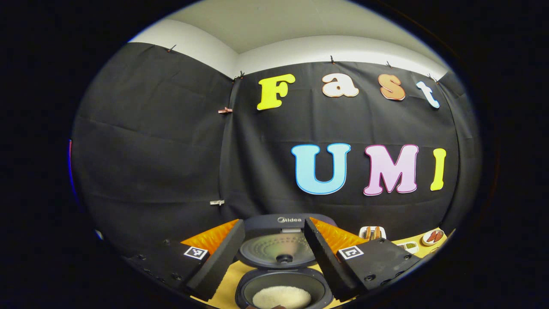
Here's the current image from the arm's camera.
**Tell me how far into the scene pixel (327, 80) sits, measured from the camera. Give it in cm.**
73.1 cm, roughly.

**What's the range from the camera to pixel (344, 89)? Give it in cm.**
Around 67.7 cm.

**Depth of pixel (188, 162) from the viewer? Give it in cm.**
68.2 cm.

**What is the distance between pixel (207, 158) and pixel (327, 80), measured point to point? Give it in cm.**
roughly 99.2 cm

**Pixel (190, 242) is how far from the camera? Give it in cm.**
It's about 7.3 cm away.

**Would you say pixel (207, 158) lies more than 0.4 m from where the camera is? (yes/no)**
Yes

